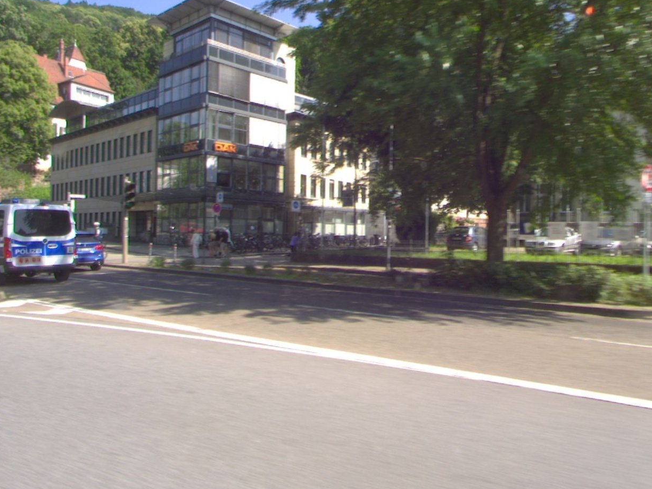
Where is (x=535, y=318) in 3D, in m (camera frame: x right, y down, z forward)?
(4.14, 1.41, 10.01)

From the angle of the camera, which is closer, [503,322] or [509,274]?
[503,322]

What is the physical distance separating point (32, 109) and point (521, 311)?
3224 inches

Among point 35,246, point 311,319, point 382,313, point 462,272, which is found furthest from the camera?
point 35,246

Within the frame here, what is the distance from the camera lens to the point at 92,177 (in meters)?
55.8

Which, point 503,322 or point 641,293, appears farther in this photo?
point 641,293

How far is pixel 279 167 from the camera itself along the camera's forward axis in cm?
4392

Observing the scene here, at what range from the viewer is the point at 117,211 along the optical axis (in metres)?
51.1

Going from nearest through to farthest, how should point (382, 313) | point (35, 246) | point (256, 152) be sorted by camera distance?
point (382, 313) < point (35, 246) < point (256, 152)

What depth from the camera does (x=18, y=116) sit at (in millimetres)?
75653

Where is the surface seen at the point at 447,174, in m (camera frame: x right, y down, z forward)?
(3.64, -2.03, 15.28)

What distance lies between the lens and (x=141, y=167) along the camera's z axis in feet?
157

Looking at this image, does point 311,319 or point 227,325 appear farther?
point 311,319

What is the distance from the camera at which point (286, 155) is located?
4576cm

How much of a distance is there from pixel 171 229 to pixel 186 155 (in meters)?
5.90

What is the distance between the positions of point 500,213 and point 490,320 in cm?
521

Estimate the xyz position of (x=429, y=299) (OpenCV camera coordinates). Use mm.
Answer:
(2608, 1330, 12875)

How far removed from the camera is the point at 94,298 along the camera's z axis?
13.1m

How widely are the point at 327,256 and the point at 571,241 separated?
11.7 metres

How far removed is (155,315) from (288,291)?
4986mm

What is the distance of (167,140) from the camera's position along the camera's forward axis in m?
43.9

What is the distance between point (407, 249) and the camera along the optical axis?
26026 millimetres

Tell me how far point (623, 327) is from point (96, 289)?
41.9 ft
